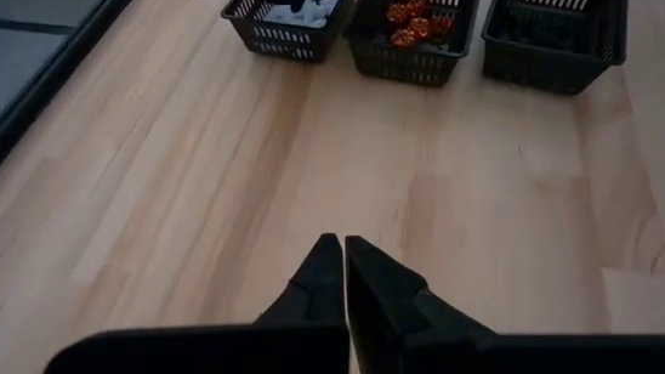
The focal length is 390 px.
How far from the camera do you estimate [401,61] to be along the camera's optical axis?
1.178ft

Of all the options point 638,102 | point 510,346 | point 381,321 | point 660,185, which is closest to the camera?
point 510,346

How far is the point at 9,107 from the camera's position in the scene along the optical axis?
0.391 meters

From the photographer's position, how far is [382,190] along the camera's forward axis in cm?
32.7

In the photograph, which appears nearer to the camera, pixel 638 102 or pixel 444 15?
pixel 638 102

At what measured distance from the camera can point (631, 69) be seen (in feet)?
1.253

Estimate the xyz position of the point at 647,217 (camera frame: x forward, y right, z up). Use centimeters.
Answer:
(29.9, 23.7, -2.3)

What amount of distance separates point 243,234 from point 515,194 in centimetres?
22.0

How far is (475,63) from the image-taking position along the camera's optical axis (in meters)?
0.399

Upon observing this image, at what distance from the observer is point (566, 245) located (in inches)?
11.49

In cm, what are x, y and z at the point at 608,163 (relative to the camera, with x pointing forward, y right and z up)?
(32.7, 22.8, 2.0)

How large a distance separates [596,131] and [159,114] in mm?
407

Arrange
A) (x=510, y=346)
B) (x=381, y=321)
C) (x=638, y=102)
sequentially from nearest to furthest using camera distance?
(x=510, y=346) < (x=381, y=321) < (x=638, y=102)

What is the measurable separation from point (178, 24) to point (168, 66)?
0.073 meters

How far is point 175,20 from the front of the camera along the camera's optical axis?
1.563 ft

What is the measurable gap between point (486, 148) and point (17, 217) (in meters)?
0.413

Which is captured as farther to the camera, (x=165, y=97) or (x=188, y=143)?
(x=165, y=97)

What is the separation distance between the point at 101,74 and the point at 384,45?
315mm

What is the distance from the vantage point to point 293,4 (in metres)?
0.461

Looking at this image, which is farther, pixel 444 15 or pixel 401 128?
pixel 444 15

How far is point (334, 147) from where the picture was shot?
1.160 ft

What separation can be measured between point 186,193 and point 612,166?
1.172 feet

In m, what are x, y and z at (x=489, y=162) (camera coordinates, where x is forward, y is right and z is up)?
(0.335, 0.133, 0.021)
